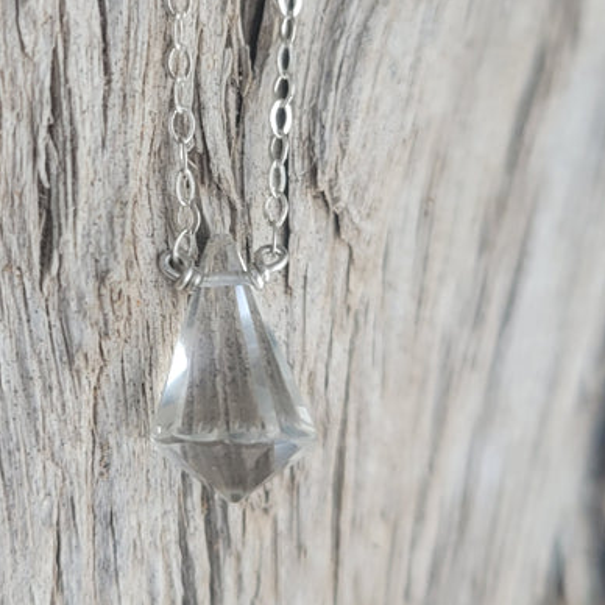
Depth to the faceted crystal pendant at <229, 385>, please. About 8 centimeters.
